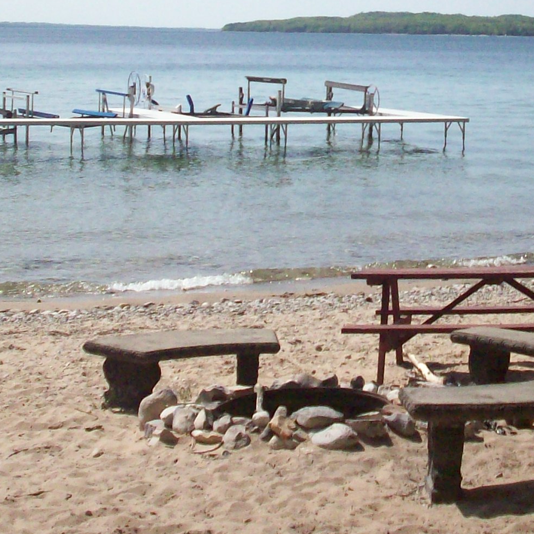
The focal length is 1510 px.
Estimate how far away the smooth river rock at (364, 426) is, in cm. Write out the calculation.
Opposite edges: (344, 423), (385, 423)
Real size ≈ 21.0 cm
Size in pixels = 385 − 344 = 41 px
Distance = focal length × real size ÷ size in pixels = 1510 × 21.0 ÷ 41 = 773.4 cm
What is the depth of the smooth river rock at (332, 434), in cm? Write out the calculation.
Opposite edges: (309, 436), (357, 436)
Real size ≈ 24.0 cm
Size in pixels = 357 − 309 = 48 px
Distance = focal length × real size ÷ size in pixels = 1510 × 24.0 ÷ 48 = 755.0 cm
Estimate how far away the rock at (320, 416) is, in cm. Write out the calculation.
Opposite edges: (293, 420), (343, 415)
Real size ≈ 26.9 cm
Size in pixels = √((343 − 293)² + (420 − 415)²) = 50 px
Distance = focal length × real size ÷ size in pixels = 1510 × 26.9 ÷ 50 = 812.4 cm
